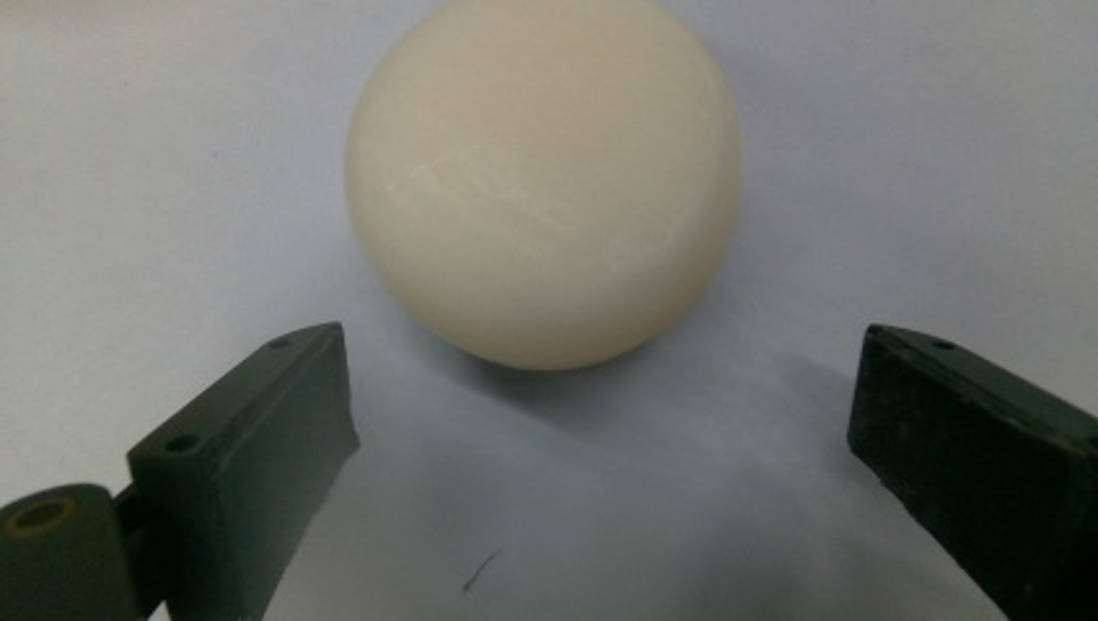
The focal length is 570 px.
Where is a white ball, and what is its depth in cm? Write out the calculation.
Position in the image: (542, 148)
Edge pixels: (348, 185), (739, 185)
Apparent size = 739 - 348 = 391 px
Actual size ~ 6.3 cm
Depth = focal length * actual size / apparent size = 570 * 6.3 / 391 = 9.2 cm
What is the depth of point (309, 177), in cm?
13.2
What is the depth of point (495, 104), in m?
0.088
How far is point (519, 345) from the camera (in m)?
0.087
